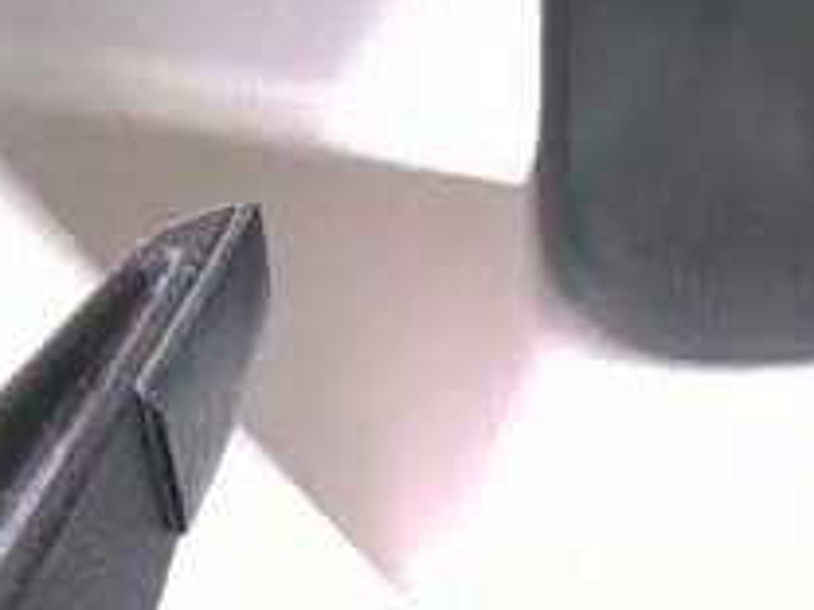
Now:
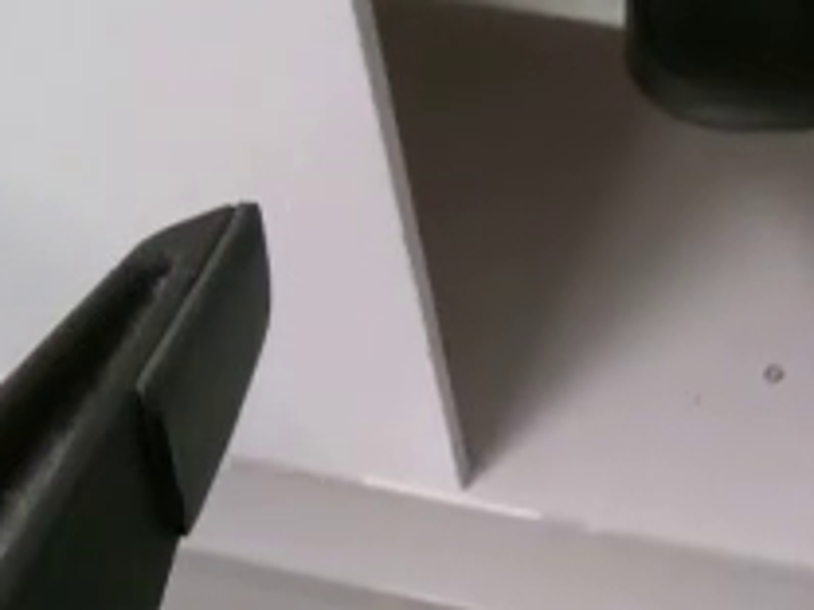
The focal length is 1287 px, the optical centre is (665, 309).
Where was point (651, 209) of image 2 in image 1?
hidden
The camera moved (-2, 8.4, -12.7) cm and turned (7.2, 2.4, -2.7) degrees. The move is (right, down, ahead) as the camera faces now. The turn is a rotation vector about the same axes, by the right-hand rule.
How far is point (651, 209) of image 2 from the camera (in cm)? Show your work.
Match in image 1: hidden, so can't triangulate
Depth ≈ 59.1 cm
